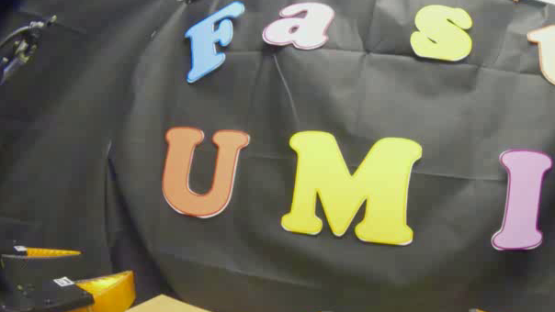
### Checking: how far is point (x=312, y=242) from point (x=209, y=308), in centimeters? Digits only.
45.6

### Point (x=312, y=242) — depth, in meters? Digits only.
0.765

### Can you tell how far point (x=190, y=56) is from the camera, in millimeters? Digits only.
1130

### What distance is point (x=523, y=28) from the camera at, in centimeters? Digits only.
73.5

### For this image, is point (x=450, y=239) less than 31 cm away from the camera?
no

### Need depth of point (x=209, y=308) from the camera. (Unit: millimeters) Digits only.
842

